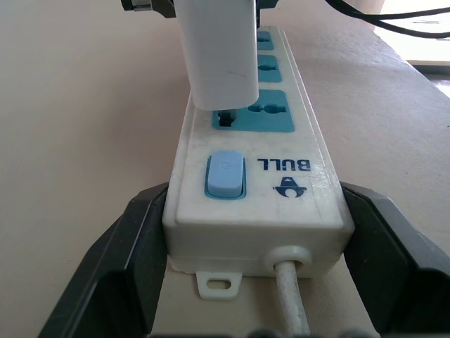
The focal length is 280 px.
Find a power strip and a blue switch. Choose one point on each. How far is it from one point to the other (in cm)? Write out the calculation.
Power strip: pixel (291, 215), depth ≈ 8.1 cm
Blue switch: pixel (226, 174), depth ≈ 8.7 cm
Offset across the image ≈ 2.3 cm
Depth offset = 8.7 - 8.1 = 0.6 cm
Total distance = √(offset across the image² + depth offset²) = √(2.3² + 0.6²) = 2.4 cm
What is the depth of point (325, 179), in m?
0.092
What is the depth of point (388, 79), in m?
0.224
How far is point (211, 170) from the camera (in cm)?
8.9
